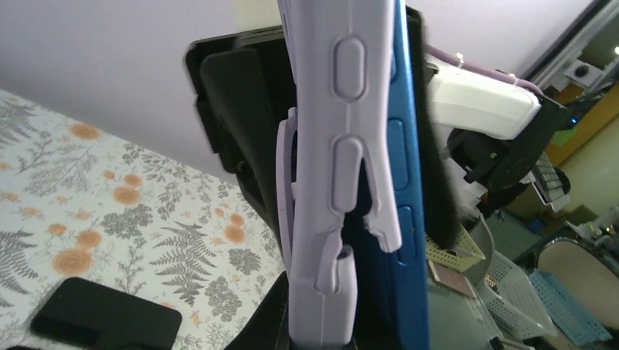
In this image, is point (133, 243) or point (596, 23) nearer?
point (133, 243)

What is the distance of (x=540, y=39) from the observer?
64.6cm

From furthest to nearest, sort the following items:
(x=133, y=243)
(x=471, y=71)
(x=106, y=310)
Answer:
(x=133, y=243) → (x=106, y=310) → (x=471, y=71)

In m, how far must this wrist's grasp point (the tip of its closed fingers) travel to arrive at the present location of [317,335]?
0.04

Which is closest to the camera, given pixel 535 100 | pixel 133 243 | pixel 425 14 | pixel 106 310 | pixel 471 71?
pixel 471 71

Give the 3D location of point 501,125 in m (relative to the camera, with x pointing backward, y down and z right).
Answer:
(-0.333, -0.051, 0.203)

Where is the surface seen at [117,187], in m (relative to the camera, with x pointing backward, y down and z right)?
(-0.532, 0.023, -0.327)

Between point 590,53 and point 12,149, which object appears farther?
point 590,53

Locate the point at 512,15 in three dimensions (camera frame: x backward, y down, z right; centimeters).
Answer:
(-61.5, -31.2, 39.6)

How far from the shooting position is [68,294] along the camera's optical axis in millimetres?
364

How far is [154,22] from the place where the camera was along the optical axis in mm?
576

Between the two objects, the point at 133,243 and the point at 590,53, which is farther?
the point at 590,53

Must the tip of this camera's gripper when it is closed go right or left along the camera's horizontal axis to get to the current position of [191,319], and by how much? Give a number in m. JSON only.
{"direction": "left", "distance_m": 0.165}

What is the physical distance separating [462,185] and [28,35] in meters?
0.78

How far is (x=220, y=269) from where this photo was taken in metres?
0.52

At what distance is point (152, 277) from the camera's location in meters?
0.45

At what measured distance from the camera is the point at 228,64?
4.13 inches

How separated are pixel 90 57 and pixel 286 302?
71.7 cm

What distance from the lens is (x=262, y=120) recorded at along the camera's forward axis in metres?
0.10

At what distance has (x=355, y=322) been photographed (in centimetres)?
6.2

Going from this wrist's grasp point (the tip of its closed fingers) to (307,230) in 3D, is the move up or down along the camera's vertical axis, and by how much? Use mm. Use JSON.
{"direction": "up", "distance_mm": 25}

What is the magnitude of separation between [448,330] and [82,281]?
71.4 cm

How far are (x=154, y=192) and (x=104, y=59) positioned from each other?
280 mm

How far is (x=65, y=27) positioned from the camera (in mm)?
567

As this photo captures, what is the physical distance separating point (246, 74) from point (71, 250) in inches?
17.68

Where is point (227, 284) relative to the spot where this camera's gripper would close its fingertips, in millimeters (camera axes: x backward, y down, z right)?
(-407, 142, -135)

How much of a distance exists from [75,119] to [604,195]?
540.5 centimetres
